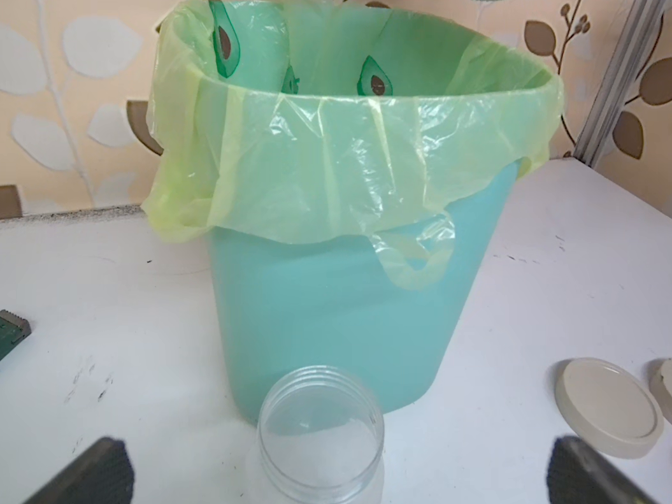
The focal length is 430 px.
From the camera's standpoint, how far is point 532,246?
1.841ft

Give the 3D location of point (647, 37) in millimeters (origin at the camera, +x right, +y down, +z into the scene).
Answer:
(533, -345, 696)

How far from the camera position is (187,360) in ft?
1.261

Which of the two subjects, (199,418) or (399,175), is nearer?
(399,175)

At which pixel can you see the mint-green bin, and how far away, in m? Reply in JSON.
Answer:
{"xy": [352, 312], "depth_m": 0.259}

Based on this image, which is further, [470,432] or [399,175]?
[470,432]

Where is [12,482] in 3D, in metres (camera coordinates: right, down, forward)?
(-0.219, 0.144, 0.302)

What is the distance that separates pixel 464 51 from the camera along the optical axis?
30.3cm

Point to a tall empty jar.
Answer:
[317, 471]

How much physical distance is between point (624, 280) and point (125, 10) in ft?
2.159

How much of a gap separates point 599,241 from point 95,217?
665 mm

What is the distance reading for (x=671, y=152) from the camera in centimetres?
70.5

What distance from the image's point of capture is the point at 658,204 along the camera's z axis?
73.7 cm

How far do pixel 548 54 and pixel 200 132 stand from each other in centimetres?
69.7

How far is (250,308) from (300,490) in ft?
0.303

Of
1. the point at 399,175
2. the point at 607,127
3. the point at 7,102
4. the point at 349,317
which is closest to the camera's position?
the point at 399,175

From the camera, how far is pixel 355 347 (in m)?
0.283

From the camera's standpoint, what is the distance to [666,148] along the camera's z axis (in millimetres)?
709

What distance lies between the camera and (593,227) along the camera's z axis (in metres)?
0.611
